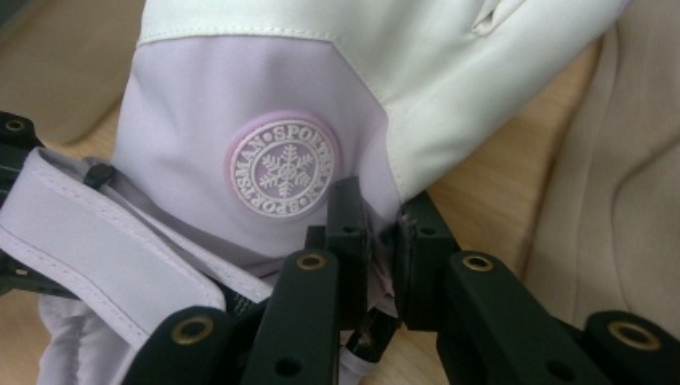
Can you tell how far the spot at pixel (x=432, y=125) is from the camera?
8.2 cm
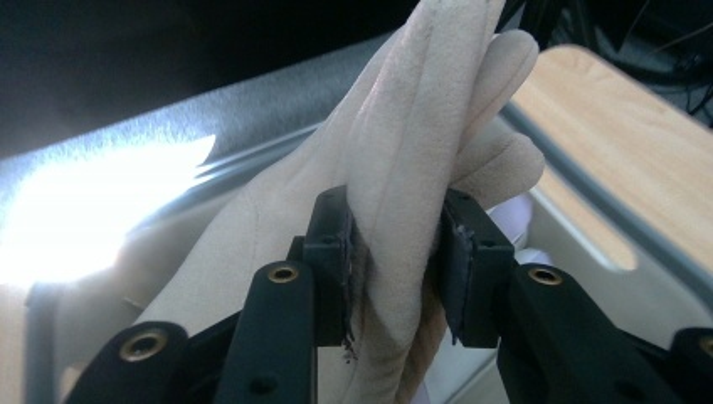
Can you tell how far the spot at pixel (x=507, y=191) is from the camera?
10.5 cm
